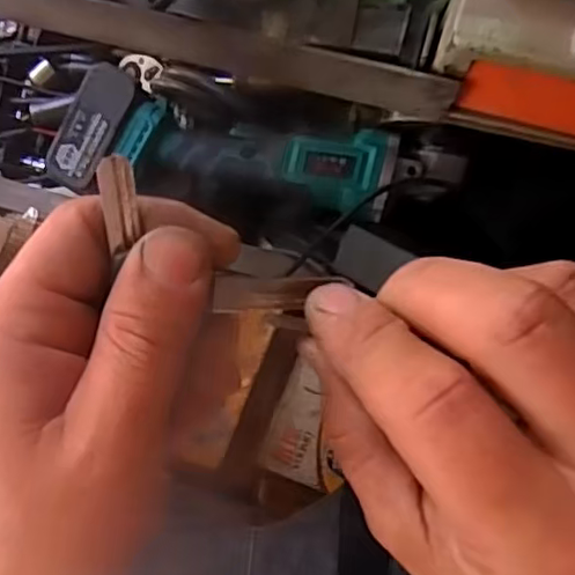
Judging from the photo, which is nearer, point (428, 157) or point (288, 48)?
point (288, 48)

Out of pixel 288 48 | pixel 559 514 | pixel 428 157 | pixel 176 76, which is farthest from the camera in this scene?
pixel 176 76

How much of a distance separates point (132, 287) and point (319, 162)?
0.459 meters

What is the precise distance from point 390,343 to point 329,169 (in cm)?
46.0

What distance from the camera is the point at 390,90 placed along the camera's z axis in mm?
298

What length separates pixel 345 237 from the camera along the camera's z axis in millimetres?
633

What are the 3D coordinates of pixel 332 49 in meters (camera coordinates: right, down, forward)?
(0.015, -0.093, 0.291)

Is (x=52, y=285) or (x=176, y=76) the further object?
(x=176, y=76)

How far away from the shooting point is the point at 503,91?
0.297m

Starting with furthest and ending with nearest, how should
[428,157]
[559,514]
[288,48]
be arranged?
1. [428,157]
2. [288,48]
3. [559,514]

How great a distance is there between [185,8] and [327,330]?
0.177 meters

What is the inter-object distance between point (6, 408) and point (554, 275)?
5.05 inches

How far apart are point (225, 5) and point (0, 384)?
0.207 metres

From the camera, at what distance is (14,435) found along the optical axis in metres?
0.146

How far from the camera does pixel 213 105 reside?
675 millimetres

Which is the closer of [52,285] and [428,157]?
[52,285]

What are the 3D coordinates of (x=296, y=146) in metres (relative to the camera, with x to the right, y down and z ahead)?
(0.003, -0.117, 0.606)

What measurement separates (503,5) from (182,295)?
180 millimetres

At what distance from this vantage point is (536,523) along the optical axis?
0.447 feet

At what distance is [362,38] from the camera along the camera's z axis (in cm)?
29.2

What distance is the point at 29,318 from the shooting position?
0.155 meters

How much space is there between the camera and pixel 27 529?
149mm

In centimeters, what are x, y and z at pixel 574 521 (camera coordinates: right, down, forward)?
(5.4, 4.5, 13.6)
